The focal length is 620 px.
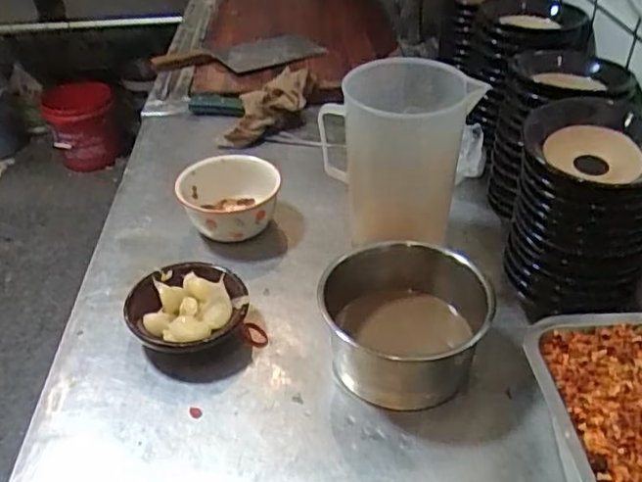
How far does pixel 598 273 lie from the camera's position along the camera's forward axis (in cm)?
57.5

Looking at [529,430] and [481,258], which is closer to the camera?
[529,430]

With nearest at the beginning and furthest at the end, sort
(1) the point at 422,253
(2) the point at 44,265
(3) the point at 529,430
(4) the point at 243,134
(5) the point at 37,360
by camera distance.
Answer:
(3) the point at 529,430 → (1) the point at 422,253 → (4) the point at 243,134 → (5) the point at 37,360 → (2) the point at 44,265

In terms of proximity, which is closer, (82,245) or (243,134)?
(243,134)

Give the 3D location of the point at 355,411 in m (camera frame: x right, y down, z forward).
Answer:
(0.032, 0.156, 0.563)

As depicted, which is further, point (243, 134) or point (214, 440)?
point (243, 134)

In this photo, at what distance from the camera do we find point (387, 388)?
0.558 meters

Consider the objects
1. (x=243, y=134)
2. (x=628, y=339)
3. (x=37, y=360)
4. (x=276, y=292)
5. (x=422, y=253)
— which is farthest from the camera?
(x=37, y=360)

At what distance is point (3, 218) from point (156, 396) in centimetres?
177.4

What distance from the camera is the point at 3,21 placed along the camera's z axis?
1.957m

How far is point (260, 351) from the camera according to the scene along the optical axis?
0.625 m

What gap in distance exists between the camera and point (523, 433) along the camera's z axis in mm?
534

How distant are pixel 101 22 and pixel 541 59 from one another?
5.221 feet

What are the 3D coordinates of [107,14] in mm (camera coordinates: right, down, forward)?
(-651, -690, 1878)

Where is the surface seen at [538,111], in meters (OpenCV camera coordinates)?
(0.211, -0.125, 0.597)

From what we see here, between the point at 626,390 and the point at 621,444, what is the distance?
0.165ft

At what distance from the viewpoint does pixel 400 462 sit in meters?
0.520

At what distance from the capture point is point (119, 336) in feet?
2.112

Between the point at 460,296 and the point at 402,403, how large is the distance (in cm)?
12.1

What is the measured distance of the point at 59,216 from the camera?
2121 millimetres

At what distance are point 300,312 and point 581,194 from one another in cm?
30.7

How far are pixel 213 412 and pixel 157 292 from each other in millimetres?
152

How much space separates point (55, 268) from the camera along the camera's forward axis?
1.986 m
